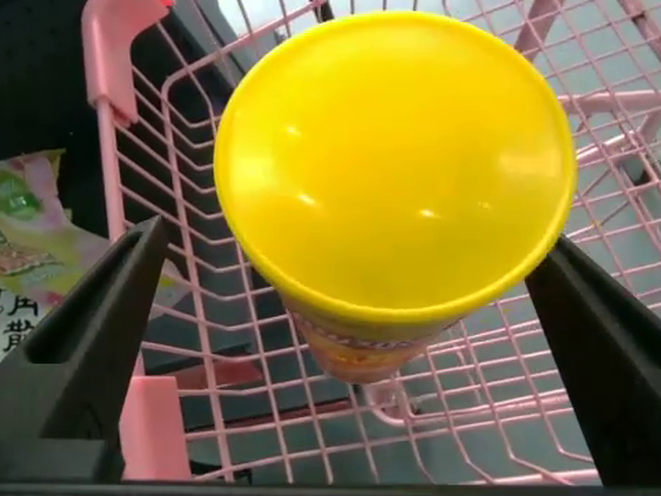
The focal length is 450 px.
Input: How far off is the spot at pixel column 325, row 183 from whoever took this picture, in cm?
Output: That's 9.3 centimetres.
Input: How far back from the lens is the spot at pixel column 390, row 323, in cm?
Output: The depth is 8.7 centimetres.
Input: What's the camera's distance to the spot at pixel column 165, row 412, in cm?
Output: 18.9 centimetres, roughly.
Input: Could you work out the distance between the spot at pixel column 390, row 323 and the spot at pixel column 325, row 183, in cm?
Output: Looks like 3.0 centimetres.
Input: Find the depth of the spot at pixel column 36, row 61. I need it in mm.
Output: Roughly 369 millimetres.
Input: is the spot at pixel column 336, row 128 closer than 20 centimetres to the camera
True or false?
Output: true
